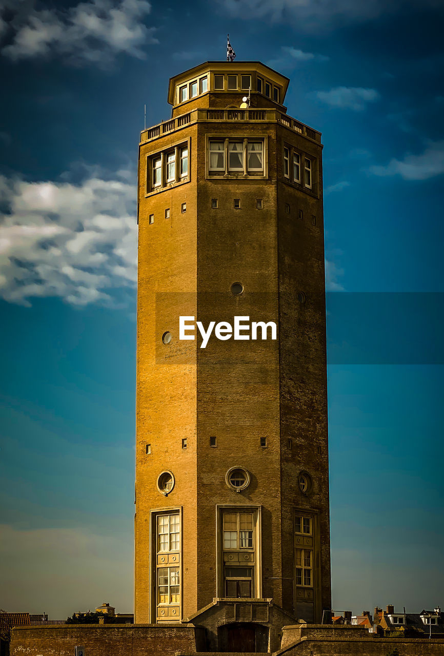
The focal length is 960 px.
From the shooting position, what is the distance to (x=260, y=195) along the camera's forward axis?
188 ft

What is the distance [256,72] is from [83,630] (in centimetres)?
3615

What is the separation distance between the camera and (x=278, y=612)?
49.8m

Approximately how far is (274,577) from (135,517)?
917 centimetres

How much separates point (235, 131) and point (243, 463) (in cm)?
2010

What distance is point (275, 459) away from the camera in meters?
53.0

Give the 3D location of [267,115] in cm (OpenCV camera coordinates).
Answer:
(281, -1304, 5872)

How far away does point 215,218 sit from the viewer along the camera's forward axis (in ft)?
186

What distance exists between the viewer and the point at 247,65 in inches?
2446

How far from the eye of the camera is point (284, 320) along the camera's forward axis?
5588cm

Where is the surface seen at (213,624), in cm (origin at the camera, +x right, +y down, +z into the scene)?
(-46, 1515, 4894)

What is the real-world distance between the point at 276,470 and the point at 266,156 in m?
19.0

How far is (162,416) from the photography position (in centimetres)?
5528

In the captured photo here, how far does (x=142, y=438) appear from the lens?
184 ft

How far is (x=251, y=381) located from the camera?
54.2 metres

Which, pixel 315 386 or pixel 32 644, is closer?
pixel 32 644

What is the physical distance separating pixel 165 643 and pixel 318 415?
16.7m

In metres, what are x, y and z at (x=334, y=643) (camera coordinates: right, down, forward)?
(5.23, 14.70, 44.62)

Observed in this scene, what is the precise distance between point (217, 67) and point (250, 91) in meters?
2.84
